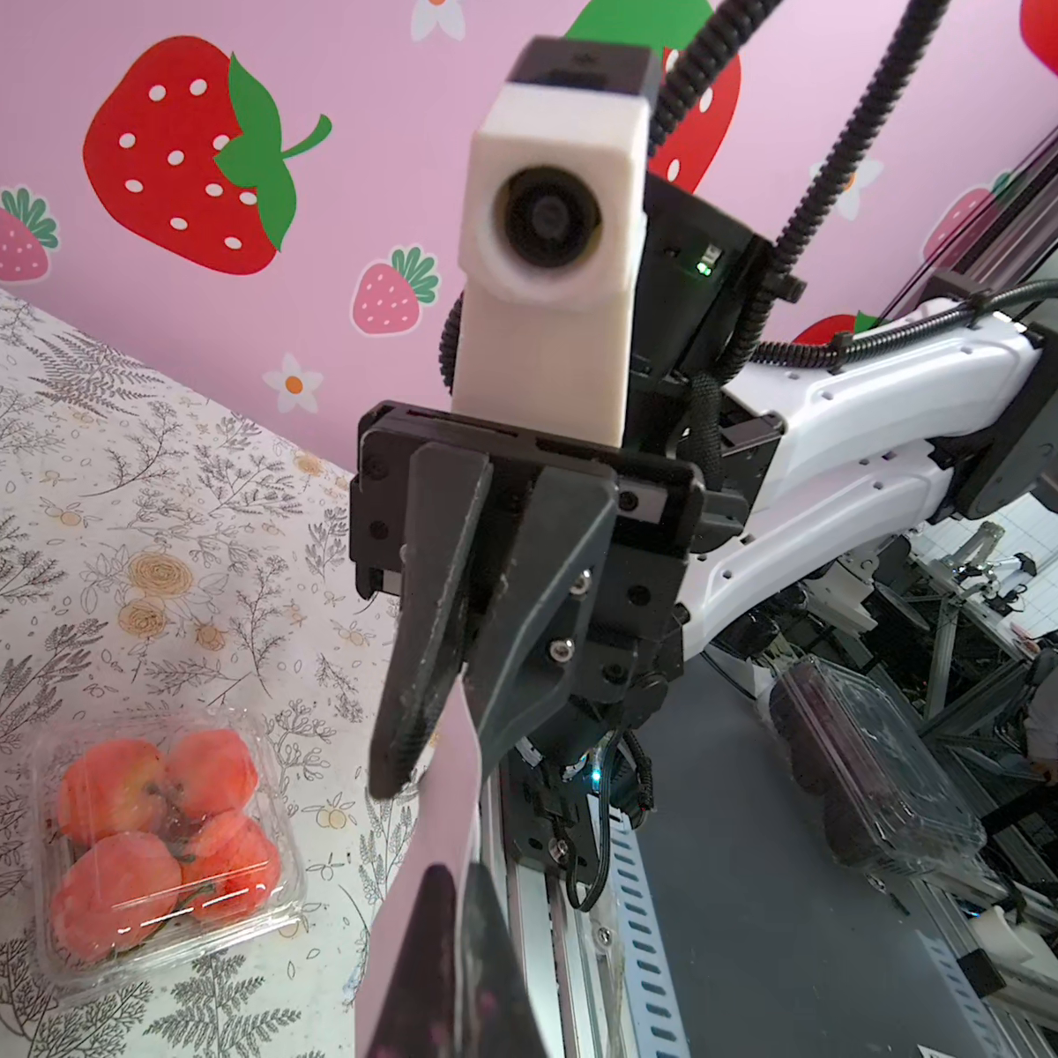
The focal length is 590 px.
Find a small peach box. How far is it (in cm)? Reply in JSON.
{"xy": [164, 844], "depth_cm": 23.8}
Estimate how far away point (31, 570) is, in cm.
34.1
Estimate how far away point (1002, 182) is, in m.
0.501
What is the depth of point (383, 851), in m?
0.325
